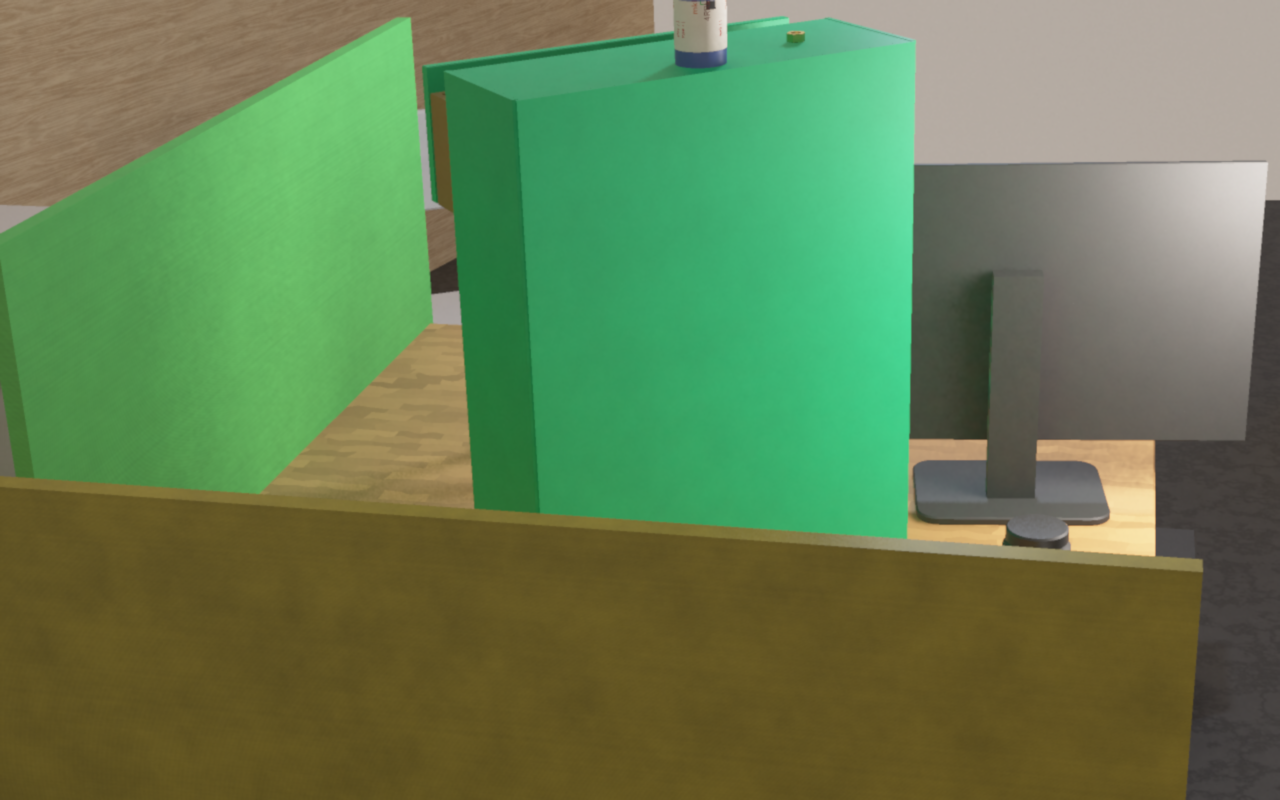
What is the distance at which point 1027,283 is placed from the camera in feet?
7.275

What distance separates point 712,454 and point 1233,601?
2083 millimetres

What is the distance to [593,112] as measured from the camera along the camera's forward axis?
1.778m

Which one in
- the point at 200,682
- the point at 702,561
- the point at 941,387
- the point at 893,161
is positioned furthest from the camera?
the point at 941,387

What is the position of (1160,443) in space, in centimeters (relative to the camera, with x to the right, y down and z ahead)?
(116.2, 9.7, 444.8)

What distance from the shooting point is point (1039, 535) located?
6.485 feet

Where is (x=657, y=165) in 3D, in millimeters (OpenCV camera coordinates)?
(16, -215, 1826)

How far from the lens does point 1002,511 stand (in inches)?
89.78

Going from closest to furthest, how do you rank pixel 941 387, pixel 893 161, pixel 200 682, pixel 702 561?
pixel 702 561, pixel 200 682, pixel 893 161, pixel 941 387

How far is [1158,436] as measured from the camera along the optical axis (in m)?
2.297

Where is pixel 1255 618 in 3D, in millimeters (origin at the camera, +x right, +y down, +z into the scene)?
(1133, 402, 3666)

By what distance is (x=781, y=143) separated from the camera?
188.4cm

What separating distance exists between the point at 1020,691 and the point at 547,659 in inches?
13.95

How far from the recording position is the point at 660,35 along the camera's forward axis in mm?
2035

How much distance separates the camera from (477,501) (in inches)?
79.31

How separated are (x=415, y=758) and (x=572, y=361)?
1.421 ft

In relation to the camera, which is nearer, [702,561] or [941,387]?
[702,561]

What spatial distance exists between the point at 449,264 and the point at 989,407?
3.756 m

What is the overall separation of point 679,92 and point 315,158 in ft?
2.797

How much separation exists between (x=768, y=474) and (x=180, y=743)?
65.9cm

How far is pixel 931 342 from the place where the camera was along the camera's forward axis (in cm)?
228.1

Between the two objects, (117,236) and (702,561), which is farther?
(117,236)

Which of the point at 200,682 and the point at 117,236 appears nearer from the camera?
the point at 200,682
